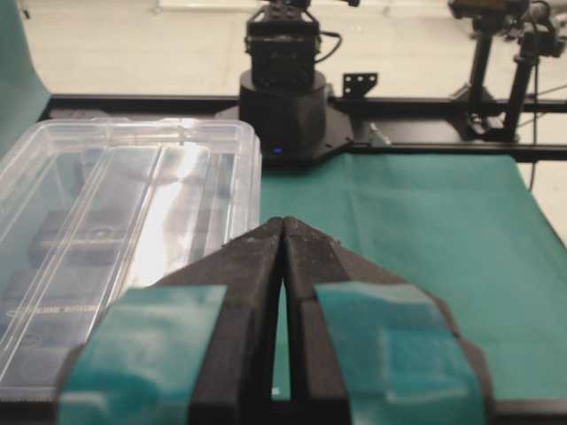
<question>does point column 286, row 131 exceed 65 inches in distance from the camera
Reply YES or NO.</question>
<answer>NO</answer>
<question>Please report the distance between the lens and point column 207, row 312. In inches, please. Just the number.</question>
<answer>3.2</answer>
<question>Compute the norm of the vector from point column 207, row 312 to point column 135, row 251. In inches, please. Just the number.</question>
<answer>14.1</answer>
<question>Of point column 217, row 43 and point column 37, row 171, which is a longer way from the camera?</question>
<answer>point column 217, row 43</answer>
<question>Say how far point column 288, row 96 is from point column 286, row 131. In inches, please. Just the number.</question>
<answer>1.9</answer>
